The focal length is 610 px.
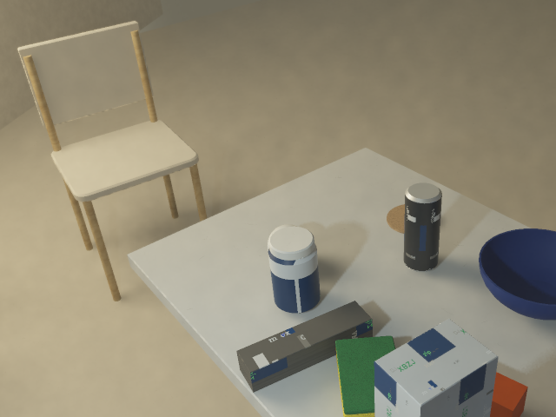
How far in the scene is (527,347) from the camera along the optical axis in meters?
0.799

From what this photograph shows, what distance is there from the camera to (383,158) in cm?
125.4

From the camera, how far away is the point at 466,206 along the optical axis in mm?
1083

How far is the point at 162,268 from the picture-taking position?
1017 millimetres

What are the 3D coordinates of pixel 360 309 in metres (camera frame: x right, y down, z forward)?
(0.112, 0.138, 0.835)

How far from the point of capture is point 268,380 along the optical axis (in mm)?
782

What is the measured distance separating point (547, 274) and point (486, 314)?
5.04 inches

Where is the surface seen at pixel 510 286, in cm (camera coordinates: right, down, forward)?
(34.1, 11.4, 89.2)

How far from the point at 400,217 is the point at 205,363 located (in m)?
1.101

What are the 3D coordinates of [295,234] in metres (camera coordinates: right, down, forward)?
(0.025, 0.037, 0.864)

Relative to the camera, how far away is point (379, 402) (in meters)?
0.589

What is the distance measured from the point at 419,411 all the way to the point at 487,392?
9.3 cm

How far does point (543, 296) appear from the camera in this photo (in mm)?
869

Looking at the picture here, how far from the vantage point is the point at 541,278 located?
90.0cm

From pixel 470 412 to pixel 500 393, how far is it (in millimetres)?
137

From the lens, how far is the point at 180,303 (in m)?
0.938
